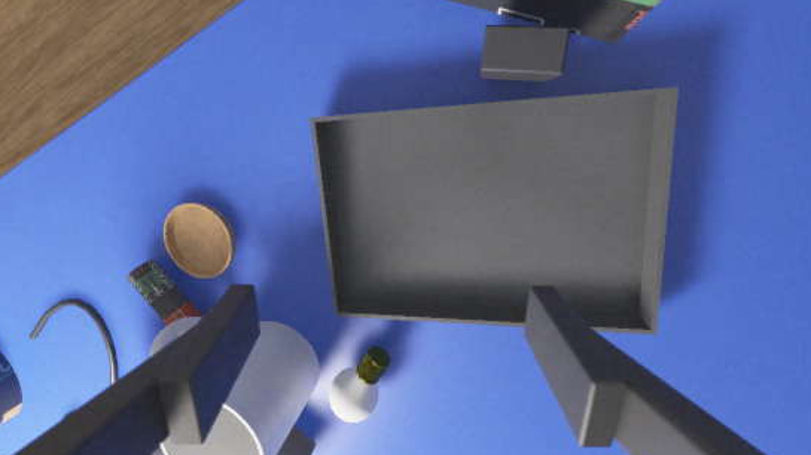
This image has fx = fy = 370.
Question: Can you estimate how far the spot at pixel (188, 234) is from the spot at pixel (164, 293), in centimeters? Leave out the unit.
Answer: 5

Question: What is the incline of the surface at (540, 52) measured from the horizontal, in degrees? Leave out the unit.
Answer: 0

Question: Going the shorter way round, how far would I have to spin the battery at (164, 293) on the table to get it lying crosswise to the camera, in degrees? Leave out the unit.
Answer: 50

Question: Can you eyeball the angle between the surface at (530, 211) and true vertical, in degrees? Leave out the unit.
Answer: 90

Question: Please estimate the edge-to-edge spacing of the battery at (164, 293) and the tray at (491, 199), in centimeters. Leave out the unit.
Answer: 11

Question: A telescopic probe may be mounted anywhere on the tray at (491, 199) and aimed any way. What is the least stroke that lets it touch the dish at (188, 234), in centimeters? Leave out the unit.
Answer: 7

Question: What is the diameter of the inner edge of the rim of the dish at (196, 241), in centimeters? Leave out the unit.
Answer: 5

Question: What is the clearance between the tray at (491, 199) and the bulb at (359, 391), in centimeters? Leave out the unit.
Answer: 2

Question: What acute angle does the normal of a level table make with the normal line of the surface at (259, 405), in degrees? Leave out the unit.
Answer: 90

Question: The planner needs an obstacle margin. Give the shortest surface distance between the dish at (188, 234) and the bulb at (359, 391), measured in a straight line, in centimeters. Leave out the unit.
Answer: 11

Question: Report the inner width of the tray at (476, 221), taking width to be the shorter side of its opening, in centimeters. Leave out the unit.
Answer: 12

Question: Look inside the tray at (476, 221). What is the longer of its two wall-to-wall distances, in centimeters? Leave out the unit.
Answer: 17

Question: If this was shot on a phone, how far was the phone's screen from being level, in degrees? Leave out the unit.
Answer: 21

